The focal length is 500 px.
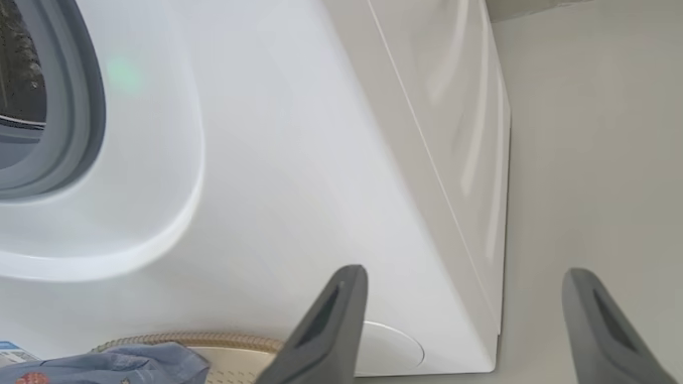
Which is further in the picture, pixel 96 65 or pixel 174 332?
pixel 174 332

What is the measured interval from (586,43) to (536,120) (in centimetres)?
20.4

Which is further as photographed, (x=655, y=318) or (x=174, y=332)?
(x=174, y=332)

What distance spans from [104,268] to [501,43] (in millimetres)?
709

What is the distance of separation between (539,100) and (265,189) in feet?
1.72

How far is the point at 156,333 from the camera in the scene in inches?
19.89

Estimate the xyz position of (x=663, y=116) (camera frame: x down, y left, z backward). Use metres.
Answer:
(-0.098, -0.407, -0.571)

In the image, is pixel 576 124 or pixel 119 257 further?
pixel 576 124

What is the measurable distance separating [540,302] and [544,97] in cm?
35.6

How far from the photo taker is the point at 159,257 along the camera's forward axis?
404 mm

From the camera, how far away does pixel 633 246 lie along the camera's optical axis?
464 mm

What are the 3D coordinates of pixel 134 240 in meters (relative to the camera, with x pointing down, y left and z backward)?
(0.037, 0.156, -0.423)

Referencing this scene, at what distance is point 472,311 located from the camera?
1.239 feet

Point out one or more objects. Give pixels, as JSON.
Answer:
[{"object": "grey ring", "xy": [69, 91]}]

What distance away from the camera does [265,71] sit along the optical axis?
0.26m

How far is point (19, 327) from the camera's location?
1.860ft

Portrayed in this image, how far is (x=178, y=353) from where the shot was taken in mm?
447

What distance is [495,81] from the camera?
0.59m
